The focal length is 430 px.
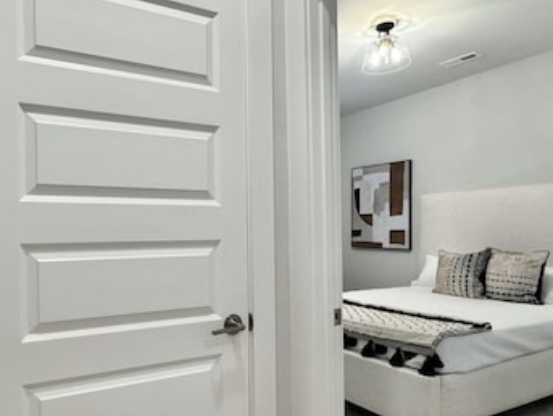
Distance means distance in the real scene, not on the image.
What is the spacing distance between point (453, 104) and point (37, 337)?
15.7 ft

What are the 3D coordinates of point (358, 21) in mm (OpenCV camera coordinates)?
(523, -1301, 3379)

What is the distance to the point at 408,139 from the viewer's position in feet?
17.4

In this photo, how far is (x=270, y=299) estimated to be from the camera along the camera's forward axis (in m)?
1.43

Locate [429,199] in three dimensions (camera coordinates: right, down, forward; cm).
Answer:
(152, -6, 502)

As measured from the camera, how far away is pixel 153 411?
1162 millimetres

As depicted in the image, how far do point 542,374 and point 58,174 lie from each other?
319 centimetres

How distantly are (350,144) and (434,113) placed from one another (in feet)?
3.70

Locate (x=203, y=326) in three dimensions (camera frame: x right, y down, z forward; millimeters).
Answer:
(-230, 367, 1287)

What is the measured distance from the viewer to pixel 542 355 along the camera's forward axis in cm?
307

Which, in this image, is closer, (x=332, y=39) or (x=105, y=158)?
(x=105, y=158)

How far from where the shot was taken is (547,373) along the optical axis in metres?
3.11

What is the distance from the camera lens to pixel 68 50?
1.10m

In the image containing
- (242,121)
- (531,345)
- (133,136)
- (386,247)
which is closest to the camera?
(133,136)

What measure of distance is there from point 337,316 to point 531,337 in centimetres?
205

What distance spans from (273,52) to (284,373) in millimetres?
1085

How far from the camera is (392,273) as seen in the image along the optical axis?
5.38m

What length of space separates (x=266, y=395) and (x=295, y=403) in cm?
13

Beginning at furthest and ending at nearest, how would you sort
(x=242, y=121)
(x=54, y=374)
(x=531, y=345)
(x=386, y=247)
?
1. (x=386, y=247)
2. (x=531, y=345)
3. (x=242, y=121)
4. (x=54, y=374)

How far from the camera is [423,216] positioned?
5.07 meters

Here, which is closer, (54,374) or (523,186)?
(54,374)

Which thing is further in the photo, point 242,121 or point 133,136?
point 242,121

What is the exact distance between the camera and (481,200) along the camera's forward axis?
181 inches
